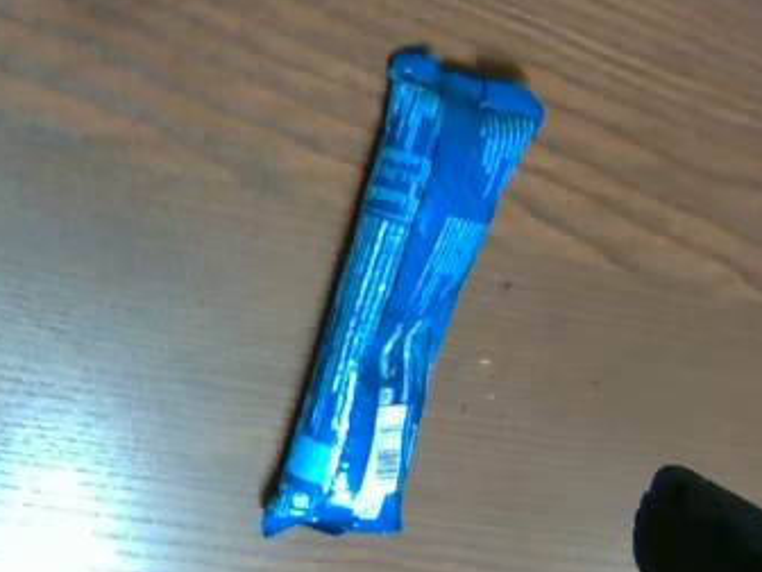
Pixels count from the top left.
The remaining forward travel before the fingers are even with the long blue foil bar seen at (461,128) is 19.0 centimetres.
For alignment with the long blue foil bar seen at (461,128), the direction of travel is right.
